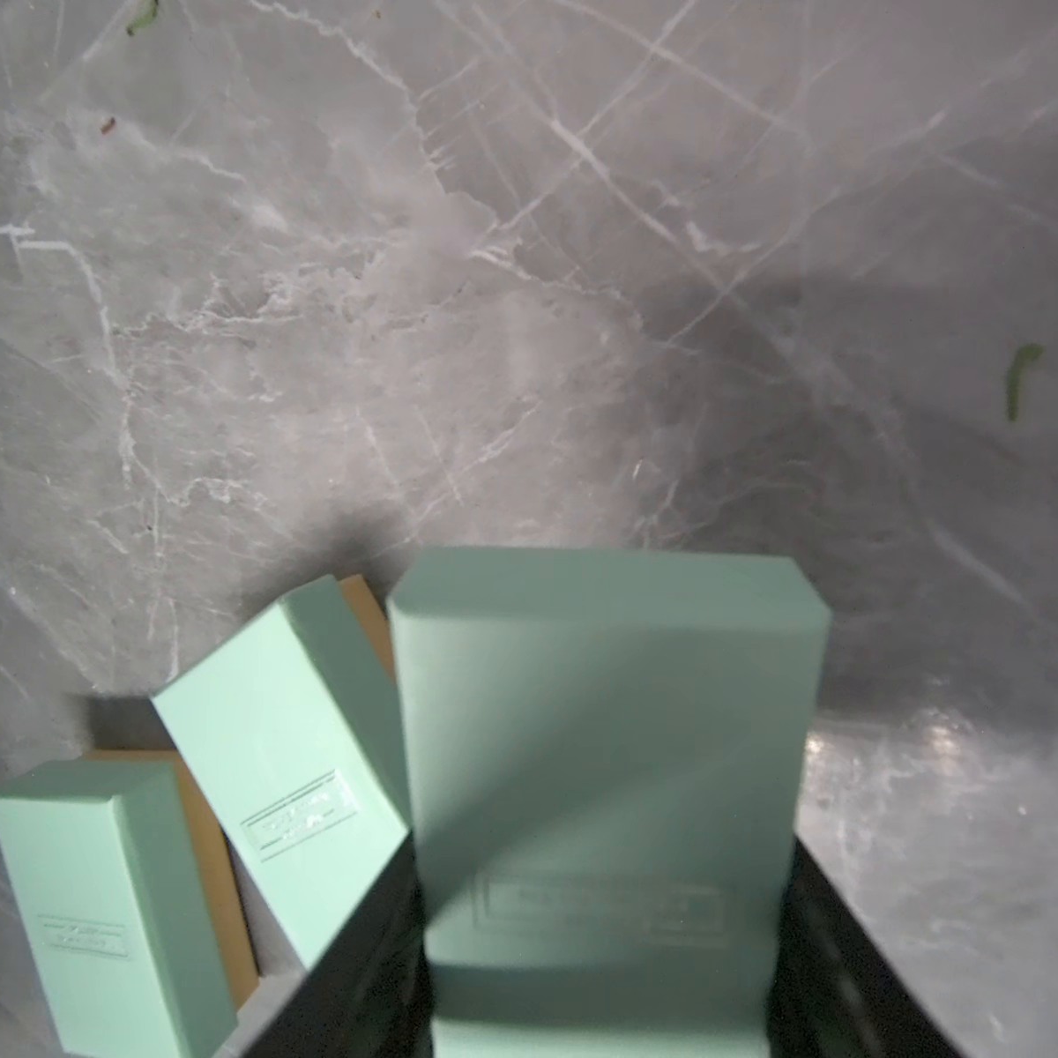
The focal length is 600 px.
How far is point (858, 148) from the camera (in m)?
0.107
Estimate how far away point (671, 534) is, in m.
0.129
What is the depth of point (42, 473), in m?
0.182
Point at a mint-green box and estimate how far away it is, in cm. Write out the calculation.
Position in the image: (92, 831)
Opposite edges: (28, 936), (202, 890)
Apparent size = √((202 − 28)² + (936 − 890)²) = 180 px
Actual size ≈ 5.2 cm
Depth = focal length × actual size ÷ apparent size = 600 × 5.2 ÷ 180 = 17.3 cm
